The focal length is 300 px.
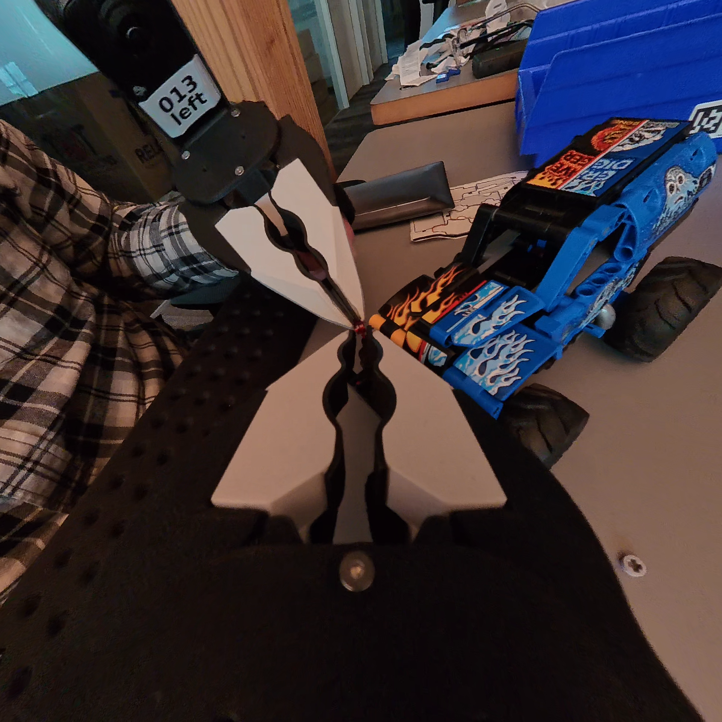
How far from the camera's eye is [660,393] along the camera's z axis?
16.9 cm

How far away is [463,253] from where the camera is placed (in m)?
0.14

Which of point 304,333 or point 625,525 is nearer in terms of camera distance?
point 625,525

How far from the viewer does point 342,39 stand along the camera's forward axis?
144.92 inches

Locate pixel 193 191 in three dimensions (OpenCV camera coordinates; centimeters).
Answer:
(-9.9, -10.0, 18.0)

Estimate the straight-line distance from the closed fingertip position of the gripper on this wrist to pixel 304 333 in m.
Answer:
0.12

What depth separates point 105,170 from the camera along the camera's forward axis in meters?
2.16

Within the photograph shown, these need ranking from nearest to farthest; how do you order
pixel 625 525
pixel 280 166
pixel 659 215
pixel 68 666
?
pixel 68 666, pixel 659 215, pixel 625 525, pixel 280 166

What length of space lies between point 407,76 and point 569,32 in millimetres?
303

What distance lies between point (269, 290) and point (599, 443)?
0.904 feet

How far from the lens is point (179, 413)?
0.722 ft

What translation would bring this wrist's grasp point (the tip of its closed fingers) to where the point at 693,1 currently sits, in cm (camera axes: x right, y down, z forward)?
(36.0, -37.5, 17.7)

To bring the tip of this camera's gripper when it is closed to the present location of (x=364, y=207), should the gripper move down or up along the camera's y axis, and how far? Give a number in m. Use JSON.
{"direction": "up", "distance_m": 0.165}

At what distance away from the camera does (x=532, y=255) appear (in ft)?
0.45

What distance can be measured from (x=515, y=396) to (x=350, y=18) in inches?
219.24

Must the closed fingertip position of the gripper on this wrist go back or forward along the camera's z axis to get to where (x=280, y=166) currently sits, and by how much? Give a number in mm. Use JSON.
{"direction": "forward", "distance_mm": 23}

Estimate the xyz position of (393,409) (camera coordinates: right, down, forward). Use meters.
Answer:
(0.009, 0.014, 0.088)

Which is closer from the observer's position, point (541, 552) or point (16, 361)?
point (541, 552)

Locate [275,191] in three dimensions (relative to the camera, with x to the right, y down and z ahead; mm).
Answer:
(-49, -97, 173)

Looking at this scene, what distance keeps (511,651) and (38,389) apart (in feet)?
1.01

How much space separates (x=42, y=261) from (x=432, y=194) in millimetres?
369

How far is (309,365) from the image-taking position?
10.6 cm

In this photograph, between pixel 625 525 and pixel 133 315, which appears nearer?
pixel 625 525

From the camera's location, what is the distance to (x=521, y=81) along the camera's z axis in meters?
0.39

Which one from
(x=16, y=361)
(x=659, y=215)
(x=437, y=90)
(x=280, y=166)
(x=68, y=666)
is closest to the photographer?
(x=68, y=666)

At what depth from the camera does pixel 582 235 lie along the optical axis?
0.11 m
